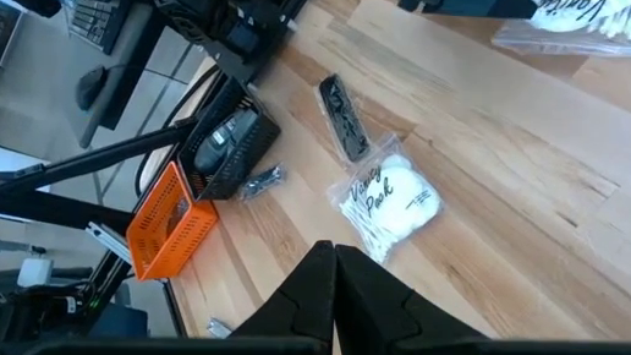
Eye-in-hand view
- pixel (243, 31) depth: 56 cm
- camera-to-pixel (410, 246) distance: 36 cm
- depth to the slim black stick at (341, 118): 46 cm
- pixel (283, 65) ↔ the slim black stick at (341, 118) distance: 16 cm
- pixel (151, 207) depth (from camera): 61 cm
- deeper of pixel (352, 206) and pixel (501, 96): pixel (352, 206)
